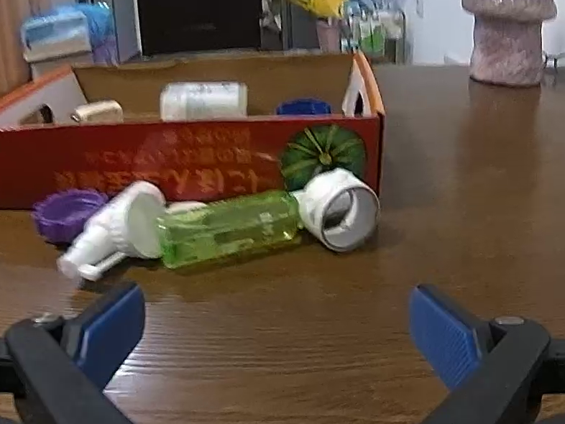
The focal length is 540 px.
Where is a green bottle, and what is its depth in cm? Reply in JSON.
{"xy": [243, 226], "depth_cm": 31.5}
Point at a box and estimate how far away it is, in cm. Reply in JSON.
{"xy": [24, 148], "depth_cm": 36.9}
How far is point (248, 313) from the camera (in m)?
0.271
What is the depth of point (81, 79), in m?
0.576
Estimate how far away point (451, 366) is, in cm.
10.2
